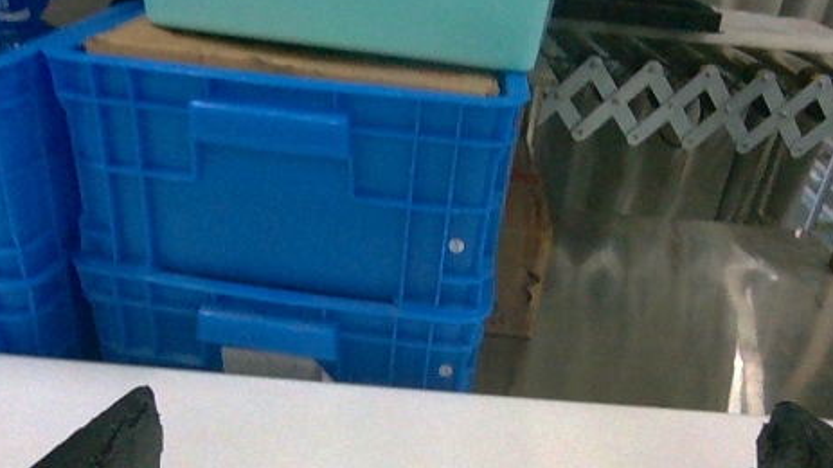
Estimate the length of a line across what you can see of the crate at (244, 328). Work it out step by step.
Real size ≈ 29.7 cm
Endpoints: (93, 308), (475, 360)
Size in pixels = √((475 - 93)² + (360 - 308)²) = 386 px
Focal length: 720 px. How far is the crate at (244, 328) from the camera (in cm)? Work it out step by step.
Depth = focal length · real size / size in pixels = 720 · 29.7 / 386 = 55.4 cm
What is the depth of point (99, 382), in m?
0.499
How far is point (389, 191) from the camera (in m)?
0.488
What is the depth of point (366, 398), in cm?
50.8
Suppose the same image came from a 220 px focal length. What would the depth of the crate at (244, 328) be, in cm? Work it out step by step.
Depth = focal length · real size / size in pixels = 220 · 29.7 / 386 = 16.9 cm
